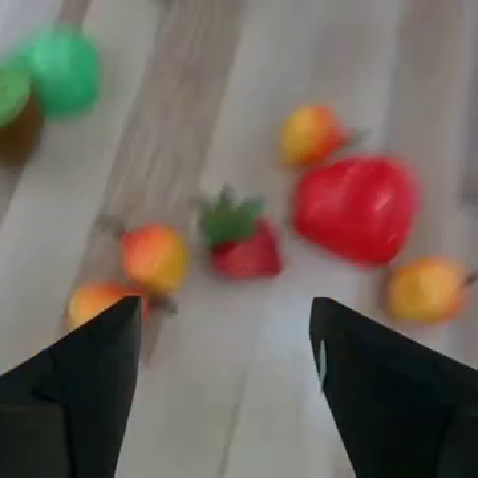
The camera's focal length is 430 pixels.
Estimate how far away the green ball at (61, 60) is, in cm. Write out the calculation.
True span ~ 4.5 cm
Endpoints: (48, 29), (84, 112)
Apparent span = sqrt((84 - 48)**2 + (112 - 29)**2) = 90 px
Depth = focal length * true span / apparent span = 430 * 4.5 / 90 = 21.5 cm
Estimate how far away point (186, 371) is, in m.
0.198
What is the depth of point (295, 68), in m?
0.243
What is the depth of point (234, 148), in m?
0.229
